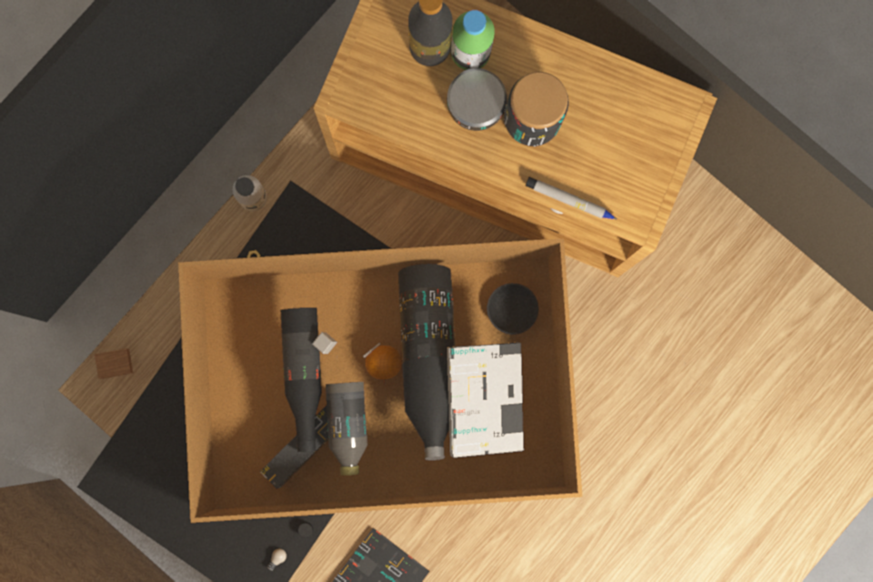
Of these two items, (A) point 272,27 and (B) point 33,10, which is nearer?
(A) point 272,27

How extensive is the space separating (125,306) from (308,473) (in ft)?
2.935

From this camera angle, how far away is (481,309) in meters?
2.442

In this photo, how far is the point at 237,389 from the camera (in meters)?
2.426

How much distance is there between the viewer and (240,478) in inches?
94.98

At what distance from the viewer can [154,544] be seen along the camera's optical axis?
10.113 ft

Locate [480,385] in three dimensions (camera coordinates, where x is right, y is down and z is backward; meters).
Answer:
(0.070, 0.149, -2.274)

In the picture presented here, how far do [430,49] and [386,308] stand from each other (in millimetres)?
590

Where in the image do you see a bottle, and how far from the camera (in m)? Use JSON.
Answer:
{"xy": [472, 40], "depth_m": 1.947}

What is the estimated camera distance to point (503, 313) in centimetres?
243.8

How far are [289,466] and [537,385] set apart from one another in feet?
1.445

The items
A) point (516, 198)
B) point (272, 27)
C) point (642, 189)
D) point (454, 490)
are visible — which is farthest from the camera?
point (272, 27)

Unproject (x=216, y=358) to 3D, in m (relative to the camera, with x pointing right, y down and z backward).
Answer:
(-0.372, 0.115, -2.430)

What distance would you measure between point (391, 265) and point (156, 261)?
90.2 centimetres

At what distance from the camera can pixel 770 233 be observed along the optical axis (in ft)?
8.076

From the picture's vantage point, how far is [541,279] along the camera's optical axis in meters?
2.447

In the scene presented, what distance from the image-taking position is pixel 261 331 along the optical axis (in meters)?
2.435

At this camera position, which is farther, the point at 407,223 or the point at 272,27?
the point at 272,27
